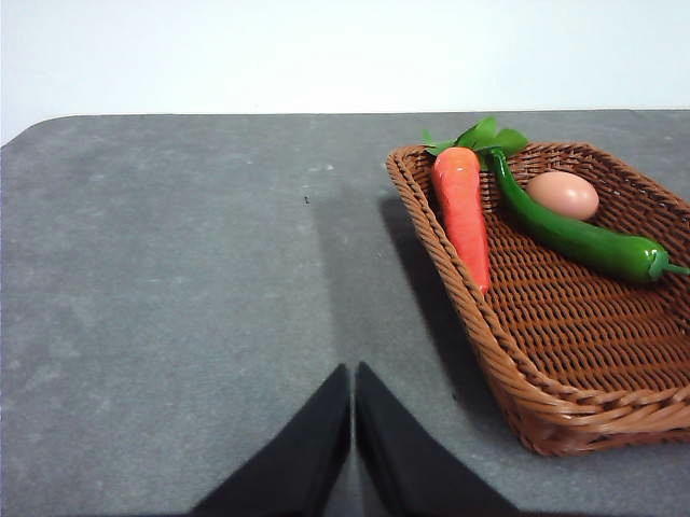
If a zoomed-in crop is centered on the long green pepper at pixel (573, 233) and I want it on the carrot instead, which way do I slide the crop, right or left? Left
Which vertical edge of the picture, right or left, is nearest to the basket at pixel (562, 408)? Right
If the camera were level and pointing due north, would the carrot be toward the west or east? East
